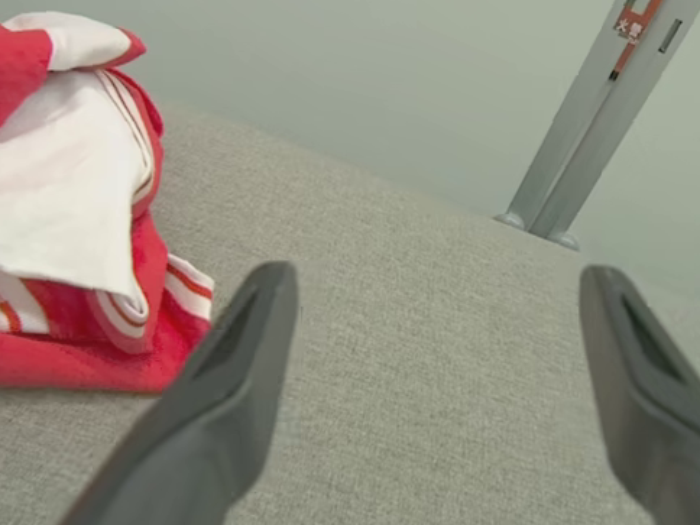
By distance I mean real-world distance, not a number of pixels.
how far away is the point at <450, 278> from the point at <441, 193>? about 41.3 cm
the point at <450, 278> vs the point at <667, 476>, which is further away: the point at <450, 278>
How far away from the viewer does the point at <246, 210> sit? about 37.4 cm
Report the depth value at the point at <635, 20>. about 65.9 cm
